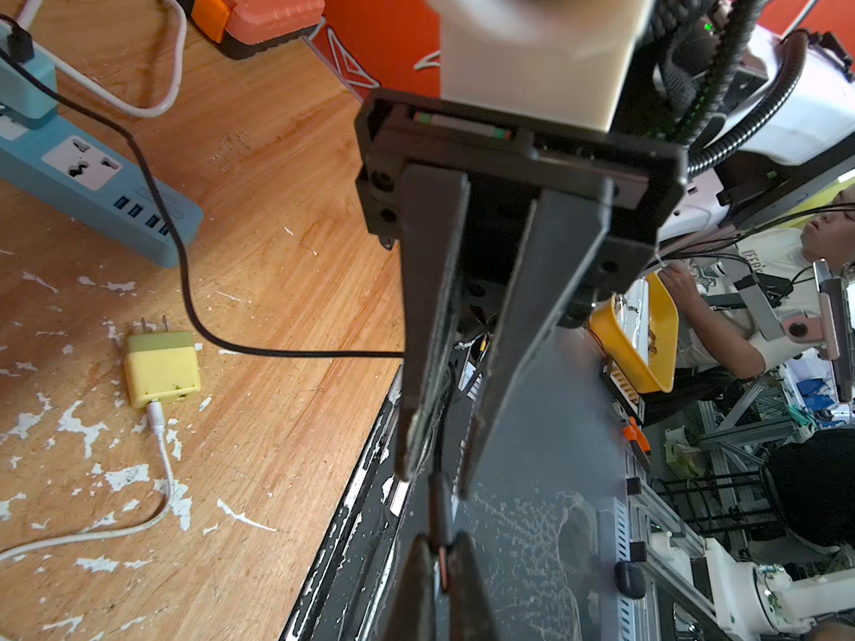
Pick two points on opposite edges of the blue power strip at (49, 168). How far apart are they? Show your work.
Real size: about 5.6 cm
Edges: (34, 195), (74, 125)
Size in the image = sqrt((74 - 34)^2 + (195 - 125)^2) = 81 px
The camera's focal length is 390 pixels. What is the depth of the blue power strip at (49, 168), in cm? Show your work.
Depth = focal length * real size / size in the image = 390 * 5.6 / 81 = 27.0 cm
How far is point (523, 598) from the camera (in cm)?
44.7
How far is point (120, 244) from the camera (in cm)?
31.0
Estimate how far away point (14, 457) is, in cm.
23.0
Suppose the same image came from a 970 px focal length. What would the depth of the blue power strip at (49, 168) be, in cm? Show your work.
Depth = focal length * real size / size in the image = 970 * 5.6 / 81 = 67.1 cm
